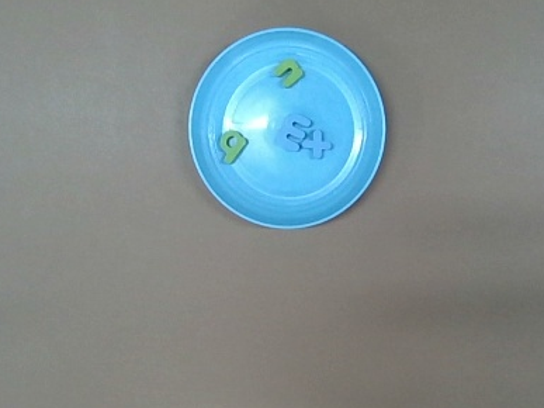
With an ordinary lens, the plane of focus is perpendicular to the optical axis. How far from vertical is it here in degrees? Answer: 84 deg
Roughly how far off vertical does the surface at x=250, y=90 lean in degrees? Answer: 84 deg
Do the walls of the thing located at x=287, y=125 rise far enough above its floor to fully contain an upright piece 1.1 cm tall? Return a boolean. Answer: true
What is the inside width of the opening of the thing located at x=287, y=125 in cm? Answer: 18.7 cm
